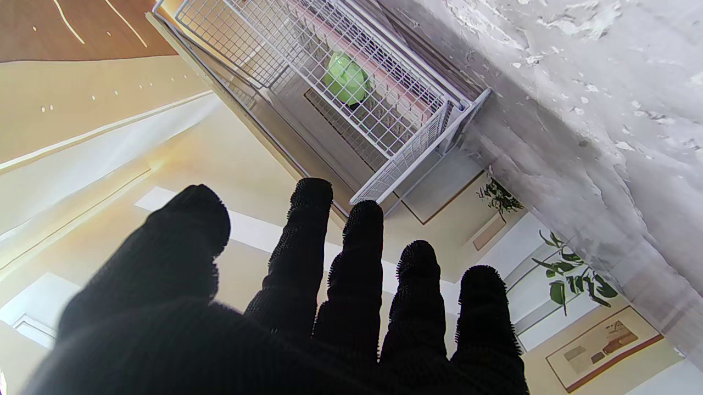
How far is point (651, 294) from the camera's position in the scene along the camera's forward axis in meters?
0.342

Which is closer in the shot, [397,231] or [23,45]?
[397,231]

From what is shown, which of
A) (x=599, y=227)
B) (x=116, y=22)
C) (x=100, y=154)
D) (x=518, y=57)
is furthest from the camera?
(x=116, y=22)

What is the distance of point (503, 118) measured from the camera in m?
0.287

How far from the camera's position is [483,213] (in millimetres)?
515

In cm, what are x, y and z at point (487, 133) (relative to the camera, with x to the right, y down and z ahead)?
(17.0, -8.3, 35.1)

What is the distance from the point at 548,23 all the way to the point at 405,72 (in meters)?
0.161

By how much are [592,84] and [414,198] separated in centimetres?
36.3

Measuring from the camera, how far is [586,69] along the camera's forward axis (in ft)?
0.529

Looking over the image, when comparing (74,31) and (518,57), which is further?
(74,31)

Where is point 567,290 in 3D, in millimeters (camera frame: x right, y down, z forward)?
(377, 145, 500)

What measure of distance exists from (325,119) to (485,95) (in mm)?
357

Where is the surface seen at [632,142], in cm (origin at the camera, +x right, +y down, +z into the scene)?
(17.3, -3.7, 17.7)

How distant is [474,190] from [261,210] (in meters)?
0.390

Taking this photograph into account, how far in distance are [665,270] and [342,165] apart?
433 mm

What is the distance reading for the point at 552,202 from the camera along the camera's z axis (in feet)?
1.189

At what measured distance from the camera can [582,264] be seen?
495 mm

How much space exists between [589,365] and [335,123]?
0.592 meters

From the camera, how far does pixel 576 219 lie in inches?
13.58

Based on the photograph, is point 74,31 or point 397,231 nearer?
point 397,231

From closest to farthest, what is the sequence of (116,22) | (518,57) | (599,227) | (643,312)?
(518,57) < (599,227) < (643,312) < (116,22)

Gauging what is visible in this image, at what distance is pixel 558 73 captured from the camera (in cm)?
18.1

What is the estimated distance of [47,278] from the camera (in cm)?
62.9
